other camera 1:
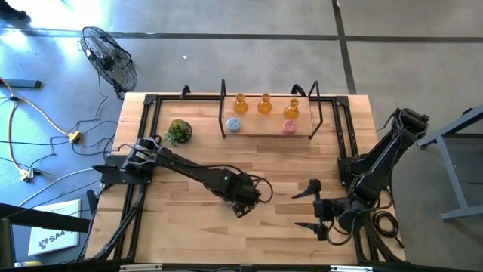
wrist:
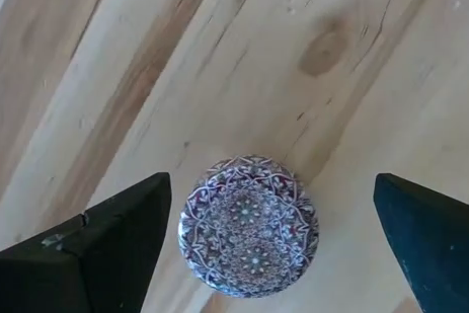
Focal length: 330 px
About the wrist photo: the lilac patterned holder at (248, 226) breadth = 6.1 cm
